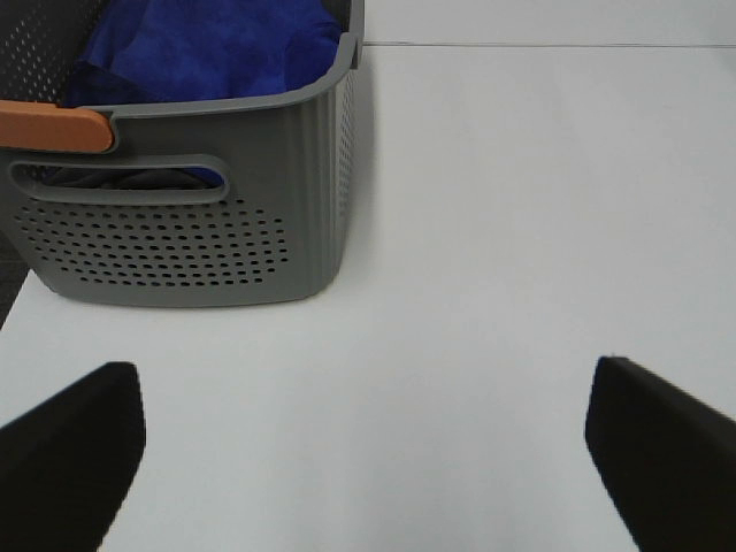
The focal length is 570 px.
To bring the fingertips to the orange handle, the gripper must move 15.1 cm to the left, 3.0 cm up and 18.6 cm forward.
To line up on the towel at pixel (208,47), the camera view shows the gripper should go up.
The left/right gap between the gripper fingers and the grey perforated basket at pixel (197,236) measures 10.3 cm to the left.
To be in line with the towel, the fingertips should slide 12.9 cm to the left.
